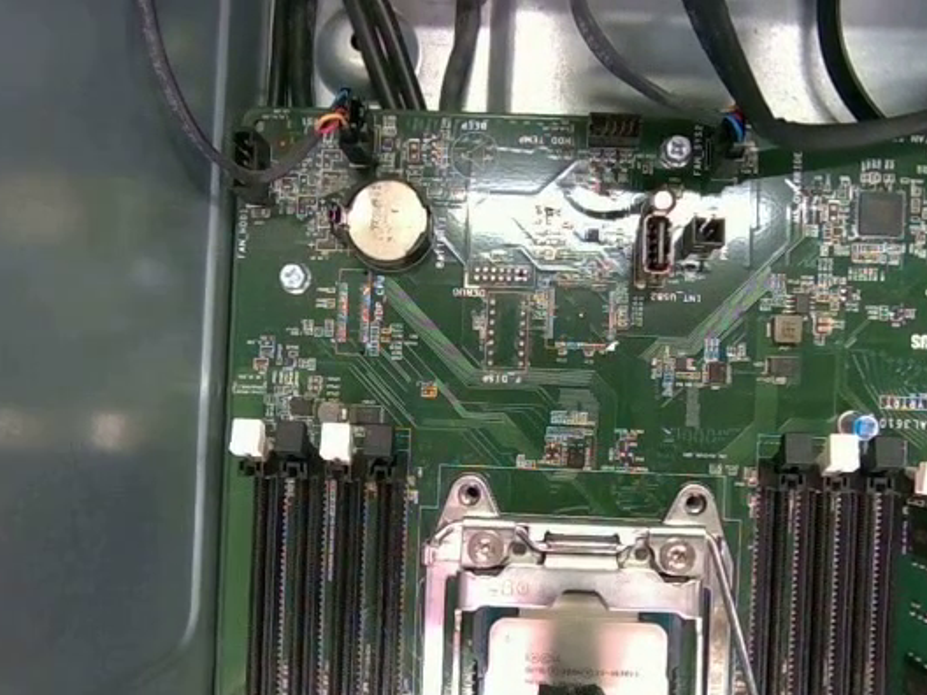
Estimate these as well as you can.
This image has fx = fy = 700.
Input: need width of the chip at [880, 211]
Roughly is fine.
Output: Approx. 12 mm
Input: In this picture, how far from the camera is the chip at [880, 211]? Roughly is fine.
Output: Approx. 173 mm
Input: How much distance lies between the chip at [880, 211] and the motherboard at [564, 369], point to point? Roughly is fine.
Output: Approx. 89 mm
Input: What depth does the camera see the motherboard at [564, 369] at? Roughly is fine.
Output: Approx. 174 mm
